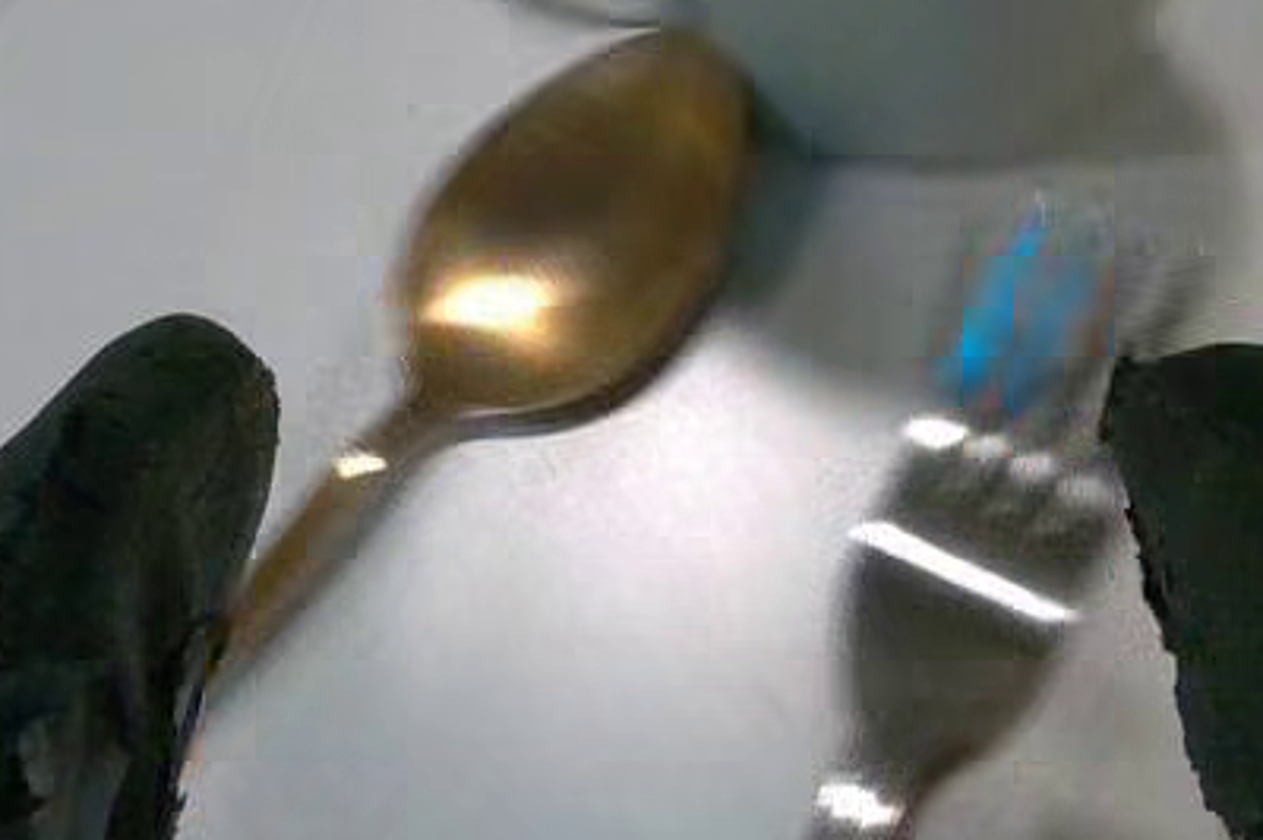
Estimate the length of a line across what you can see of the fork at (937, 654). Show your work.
Actual span ≈ 2.3 cm
Opposite edges: (844, 609), (1032, 700)
Apparent span = sqrt((1032 - 844)^2 + (700 - 609)^2) = 209 px
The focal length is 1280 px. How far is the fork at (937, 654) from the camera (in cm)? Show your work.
Depth = focal length * actual span / apparent span = 1280 * 2.3 / 209 = 14.1 cm
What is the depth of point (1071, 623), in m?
0.147
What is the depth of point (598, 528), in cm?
16.0
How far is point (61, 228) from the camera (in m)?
0.193
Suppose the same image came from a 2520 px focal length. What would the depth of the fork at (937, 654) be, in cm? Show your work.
Depth = focal length * actual span / apparent span = 2520 * 2.3 / 209 = 27.7 cm
